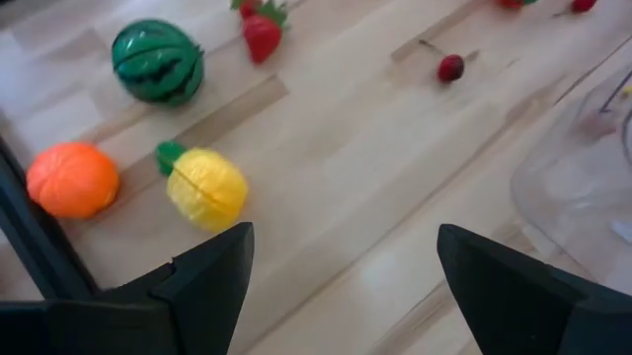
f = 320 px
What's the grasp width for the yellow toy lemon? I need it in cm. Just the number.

4.7

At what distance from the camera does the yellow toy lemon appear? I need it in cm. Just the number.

21.0

